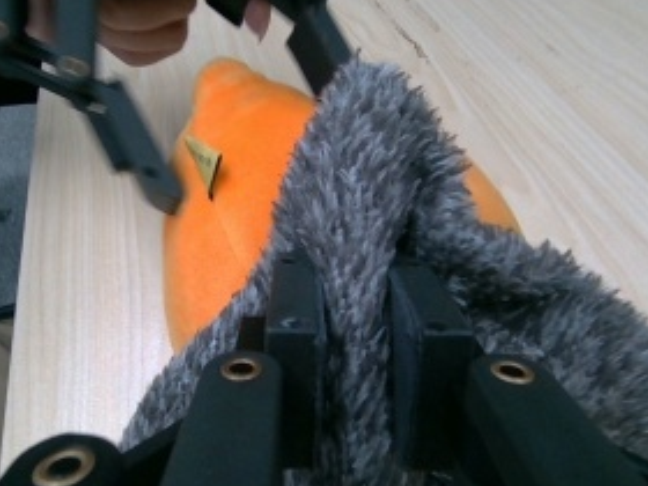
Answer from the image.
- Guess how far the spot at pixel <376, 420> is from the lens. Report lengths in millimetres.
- Approximately 81 mm
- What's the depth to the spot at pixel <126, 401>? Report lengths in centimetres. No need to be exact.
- Approximately 20 cm
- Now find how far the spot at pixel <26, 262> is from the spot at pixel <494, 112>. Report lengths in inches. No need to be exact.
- Approximately 11 in
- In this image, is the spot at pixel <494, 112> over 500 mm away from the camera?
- No
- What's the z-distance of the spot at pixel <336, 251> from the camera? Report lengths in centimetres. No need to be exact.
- Approximately 9 cm
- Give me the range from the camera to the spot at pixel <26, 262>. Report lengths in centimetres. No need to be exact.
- Approximately 25 cm
